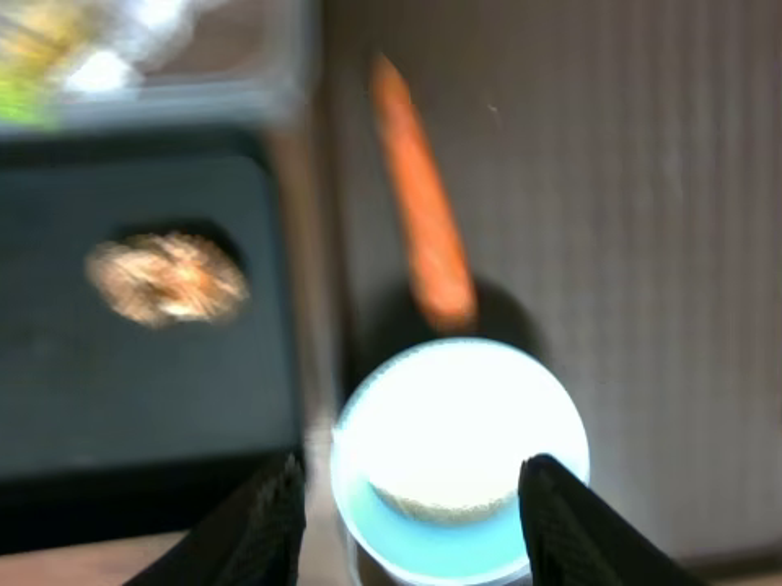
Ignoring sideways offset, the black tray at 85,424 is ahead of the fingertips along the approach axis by 145 mm.
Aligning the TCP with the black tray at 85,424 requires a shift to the left.
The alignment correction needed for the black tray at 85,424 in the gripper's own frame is 170 mm to the left and 109 mm down.
